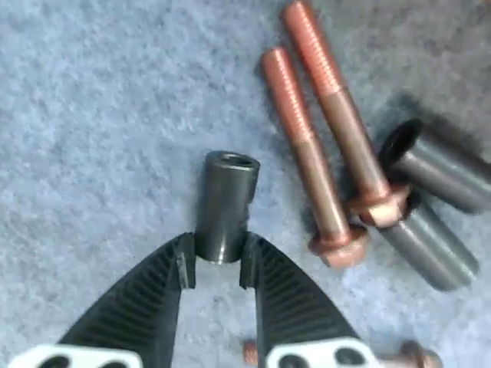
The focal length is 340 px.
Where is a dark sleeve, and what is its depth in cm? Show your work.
Position in the image: (226, 195)
Edge pixels: (215, 262), (234, 152)
Apparent span = √((234 − 215)² + (262 − 152)²) = 112 px
Real span ≈ 3.7 cm
Distance from the camera = focal length × real span ÷ apparent span = 340 × 3.7 ÷ 112 = 11.2 cm
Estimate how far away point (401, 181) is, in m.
0.115
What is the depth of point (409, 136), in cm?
10.9
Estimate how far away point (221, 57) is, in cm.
11.2
